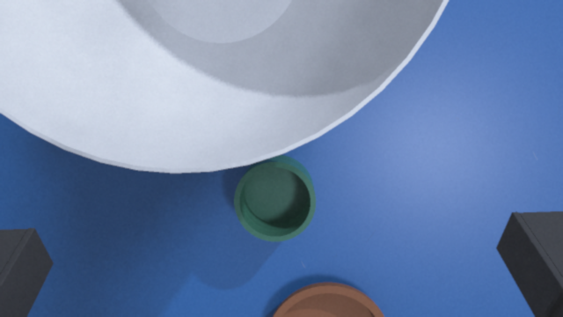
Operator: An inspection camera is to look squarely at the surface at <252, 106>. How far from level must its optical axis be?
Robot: ~31 degrees
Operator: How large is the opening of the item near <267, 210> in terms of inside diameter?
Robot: ~40 mm
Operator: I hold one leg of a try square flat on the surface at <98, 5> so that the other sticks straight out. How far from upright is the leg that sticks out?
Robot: ~49 degrees
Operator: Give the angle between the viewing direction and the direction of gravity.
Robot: ~9 degrees
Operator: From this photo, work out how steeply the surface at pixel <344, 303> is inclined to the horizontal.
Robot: ~0 degrees
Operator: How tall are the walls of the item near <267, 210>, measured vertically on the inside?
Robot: ~25 mm
